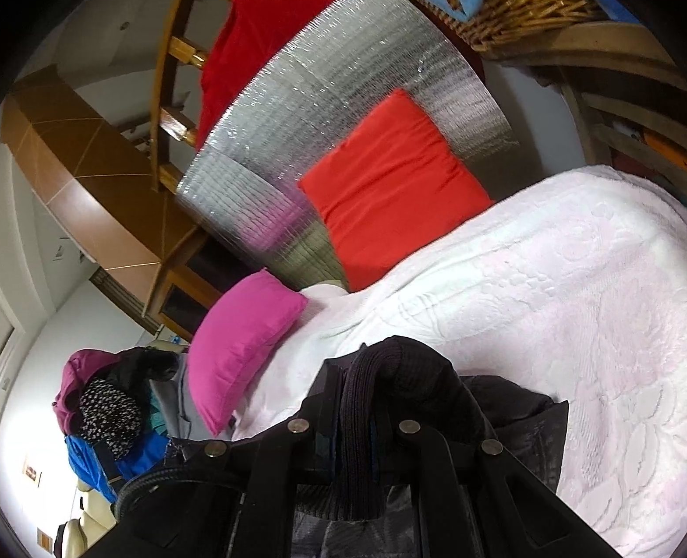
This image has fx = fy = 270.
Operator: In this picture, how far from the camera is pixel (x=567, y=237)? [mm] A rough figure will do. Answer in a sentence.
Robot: Relative to the camera, pixel (x=567, y=237) sits at a depth of 272 millimetres.
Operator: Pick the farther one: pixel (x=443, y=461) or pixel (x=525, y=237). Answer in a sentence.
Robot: For pixel (x=443, y=461) versus pixel (x=525, y=237), the deeper object is pixel (x=525, y=237).
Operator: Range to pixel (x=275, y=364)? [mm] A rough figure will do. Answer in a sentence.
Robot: Relative to the camera, pixel (x=275, y=364) sits at a depth of 556 millimetres.
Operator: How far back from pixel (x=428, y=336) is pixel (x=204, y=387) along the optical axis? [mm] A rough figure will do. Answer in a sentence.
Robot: Compared with pixel (x=428, y=336), pixel (x=204, y=387) is farther from the lens by 133 millimetres.
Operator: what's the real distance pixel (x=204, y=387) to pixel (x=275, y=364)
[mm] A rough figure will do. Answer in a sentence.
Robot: In the real scene, pixel (x=204, y=387) and pixel (x=275, y=364) are separated by 174 millimetres, point to point.
